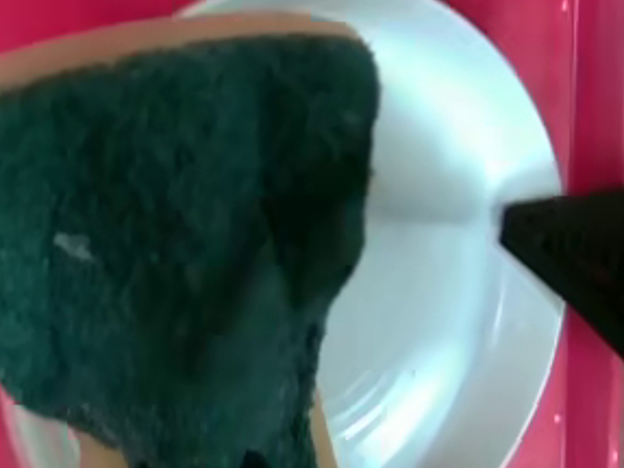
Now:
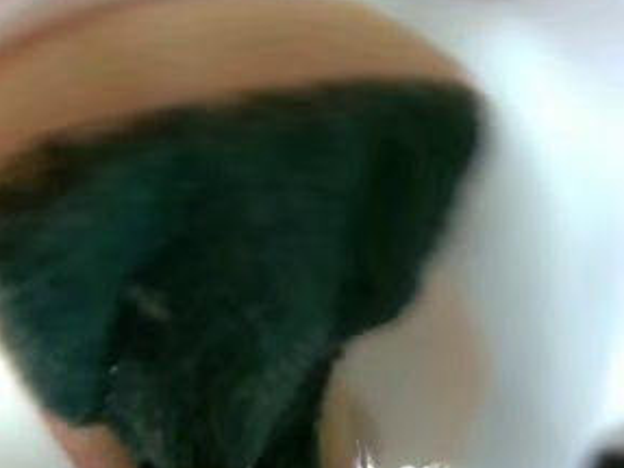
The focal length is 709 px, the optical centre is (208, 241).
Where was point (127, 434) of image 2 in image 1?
moved
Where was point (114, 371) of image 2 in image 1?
moved
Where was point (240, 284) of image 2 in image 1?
moved
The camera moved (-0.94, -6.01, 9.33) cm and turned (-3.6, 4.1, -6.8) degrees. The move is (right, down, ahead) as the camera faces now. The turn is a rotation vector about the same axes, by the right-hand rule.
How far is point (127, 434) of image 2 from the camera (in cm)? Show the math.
In image 1: it moved, so can't triangulate
Depth ≈ 9.6 cm
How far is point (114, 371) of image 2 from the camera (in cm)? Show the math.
In image 1: it moved, so can't triangulate
Depth ≈ 9.8 cm
